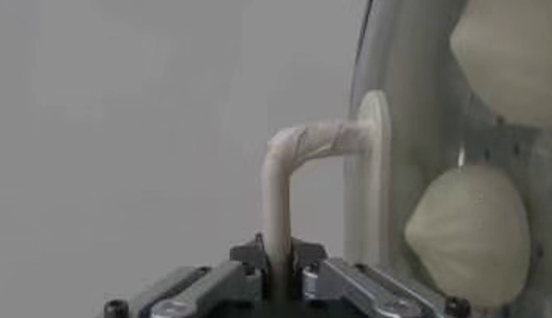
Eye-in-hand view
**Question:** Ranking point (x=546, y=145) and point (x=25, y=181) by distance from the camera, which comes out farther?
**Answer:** point (x=25, y=181)

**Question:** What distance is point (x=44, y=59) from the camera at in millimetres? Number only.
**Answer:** 508

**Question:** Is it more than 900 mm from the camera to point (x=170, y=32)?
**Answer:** no

